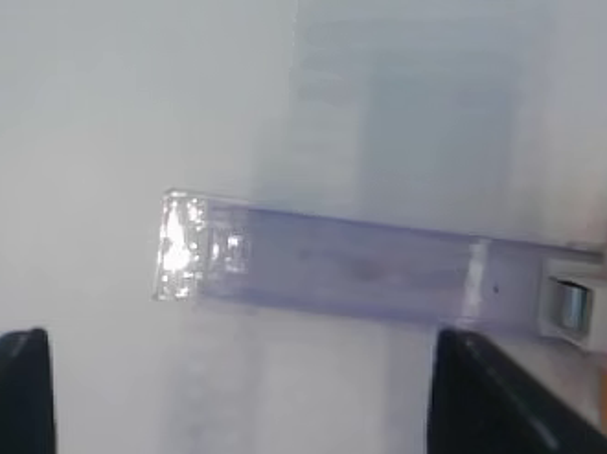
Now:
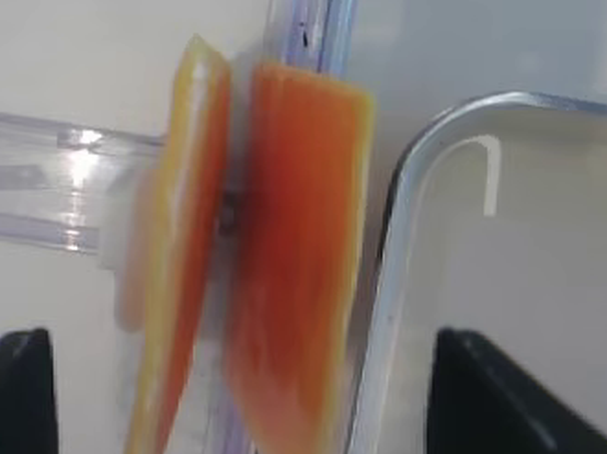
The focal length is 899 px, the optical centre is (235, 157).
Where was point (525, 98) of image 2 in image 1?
out of view
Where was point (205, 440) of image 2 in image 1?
out of view
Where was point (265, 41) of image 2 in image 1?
out of view
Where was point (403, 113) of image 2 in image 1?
out of view
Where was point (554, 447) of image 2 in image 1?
on the gripper
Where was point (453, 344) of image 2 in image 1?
on the gripper
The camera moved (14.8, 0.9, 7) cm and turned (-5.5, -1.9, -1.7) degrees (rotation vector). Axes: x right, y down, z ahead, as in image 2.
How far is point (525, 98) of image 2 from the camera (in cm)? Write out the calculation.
Same point in image 1: out of view, so can't triangulate
Estimated depth ≈ 22.9 cm
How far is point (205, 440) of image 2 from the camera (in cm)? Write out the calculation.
Same point in image 1: out of view, so can't triangulate
Estimated depth ≈ 26.0 cm
